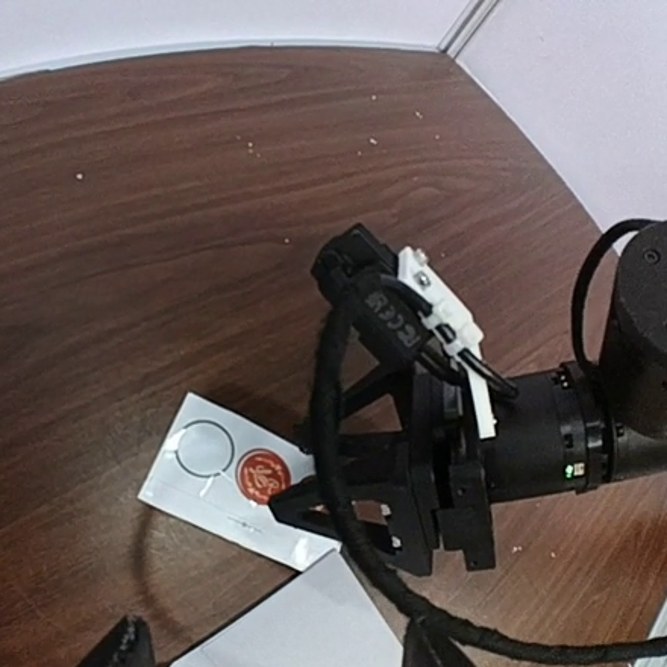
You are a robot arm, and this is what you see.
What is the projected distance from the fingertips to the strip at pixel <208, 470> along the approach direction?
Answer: 16.4 cm.
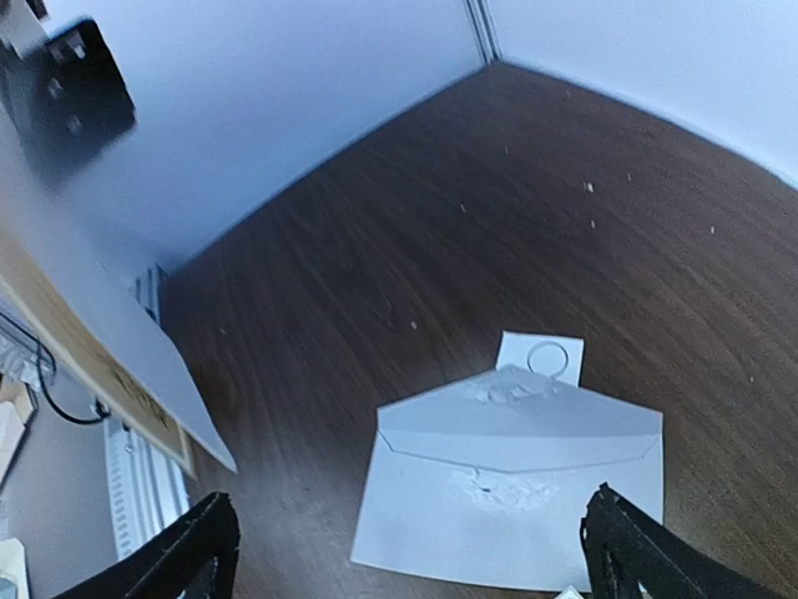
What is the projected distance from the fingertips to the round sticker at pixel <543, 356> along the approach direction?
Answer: 21.6 cm.
